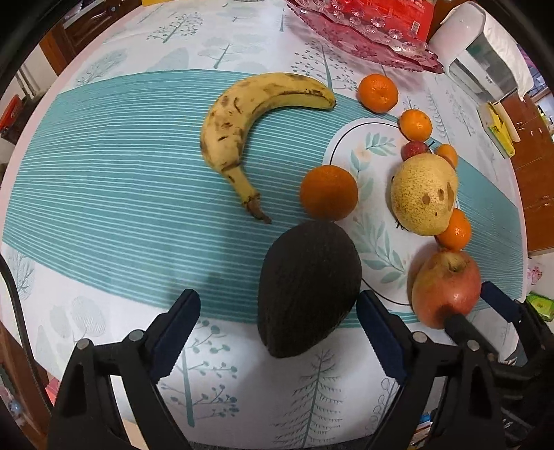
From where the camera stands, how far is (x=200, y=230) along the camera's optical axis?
0.14 metres

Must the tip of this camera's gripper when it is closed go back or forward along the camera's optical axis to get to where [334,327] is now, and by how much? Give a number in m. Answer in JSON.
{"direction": "back", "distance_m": 0.024}

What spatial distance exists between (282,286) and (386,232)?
118mm

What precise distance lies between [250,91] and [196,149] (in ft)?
0.20

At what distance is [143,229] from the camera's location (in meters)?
0.13

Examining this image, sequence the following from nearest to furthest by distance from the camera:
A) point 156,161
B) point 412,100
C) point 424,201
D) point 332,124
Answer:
1. point 424,201
2. point 156,161
3. point 332,124
4. point 412,100

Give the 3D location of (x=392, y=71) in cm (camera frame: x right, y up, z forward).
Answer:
(18.8, 26.4, 22.8)

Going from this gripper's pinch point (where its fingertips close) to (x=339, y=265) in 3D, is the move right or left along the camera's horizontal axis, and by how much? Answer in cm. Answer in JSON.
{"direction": "right", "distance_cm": 3.2}

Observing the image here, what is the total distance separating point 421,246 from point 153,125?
274 millimetres

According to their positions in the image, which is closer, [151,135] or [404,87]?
[151,135]

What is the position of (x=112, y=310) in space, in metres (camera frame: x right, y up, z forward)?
(-0.125, -0.058, 0.119)

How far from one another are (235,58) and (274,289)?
24.3cm

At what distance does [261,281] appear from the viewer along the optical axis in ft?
0.37

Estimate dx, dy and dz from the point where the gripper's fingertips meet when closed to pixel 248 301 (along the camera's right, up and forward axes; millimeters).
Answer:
(-19, -11, 9)

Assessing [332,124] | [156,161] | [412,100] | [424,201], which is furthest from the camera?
[412,100]

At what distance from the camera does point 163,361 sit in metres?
0.07

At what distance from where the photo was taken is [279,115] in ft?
0.56

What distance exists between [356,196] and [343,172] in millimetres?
19

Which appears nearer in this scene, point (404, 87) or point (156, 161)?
point (156, 161)

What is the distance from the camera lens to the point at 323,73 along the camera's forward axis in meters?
0.19

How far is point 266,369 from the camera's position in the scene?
133 mm

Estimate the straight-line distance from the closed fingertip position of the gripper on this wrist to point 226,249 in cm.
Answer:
4.3

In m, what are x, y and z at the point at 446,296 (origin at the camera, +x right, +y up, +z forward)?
(0.127, -0.046, 0.115)

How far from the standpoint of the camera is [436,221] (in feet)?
0.41

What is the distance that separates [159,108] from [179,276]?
6.07 inches

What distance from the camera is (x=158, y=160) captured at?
14.4 centimetres

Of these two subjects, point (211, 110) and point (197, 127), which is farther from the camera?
point (197, 127)
